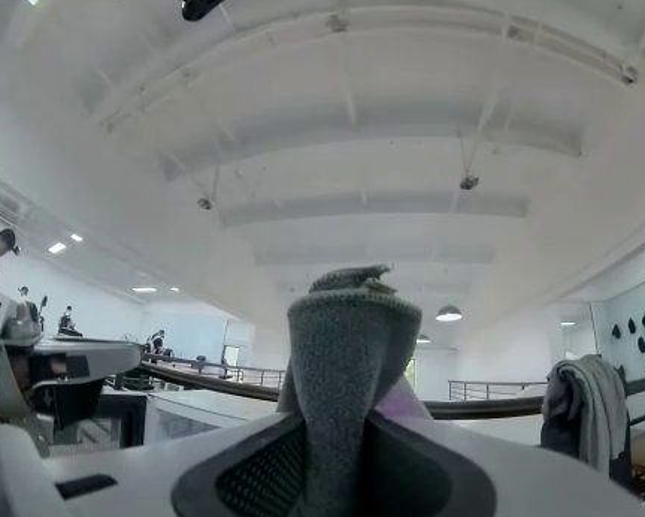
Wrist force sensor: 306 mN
Q: If you measured from the camera, would the spot at pixel x=387, y=192 or the folded grey cloth located at x=351, y=360 be closer?
A: The nearer one is the folded grey cloth located at x=351, y=360.
Q: Check whether the distance from the camera to the spot at pixel x=188, y=199 is below 2 meters. Reply YES or NO.
A: NO.
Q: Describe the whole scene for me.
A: The camera looks across a large white room with a high ceiling, beams and hanging lamps. A grey cloth stands up in the middle, at a dark gripper, and another grey cloth is draped at the right. Railings and some small dark figures or equipment can be seen in the background.
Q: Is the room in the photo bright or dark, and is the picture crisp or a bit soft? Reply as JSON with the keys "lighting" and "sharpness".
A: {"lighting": "bright", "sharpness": "a bit soft"}
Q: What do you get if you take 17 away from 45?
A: Taking 17 away from 45 leaves 28.
Q: What is the distance between the spot at pixel x=387, y=192 and the folded grey cloth located at x=351, y=360, measured point to point? No need to be exact.
A: approx 3.5 meters
Q: So how far is the spot at pixel x=409, y=311 from the spot at pixel x=462, y=141? No need to be exact.
A: Somewhere around 2.9 meters.
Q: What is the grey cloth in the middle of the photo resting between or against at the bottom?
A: It is between the two dark gripper fingers at the bottom of the photo.
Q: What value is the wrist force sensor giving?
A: The wrist force sensor reads 306 mN.
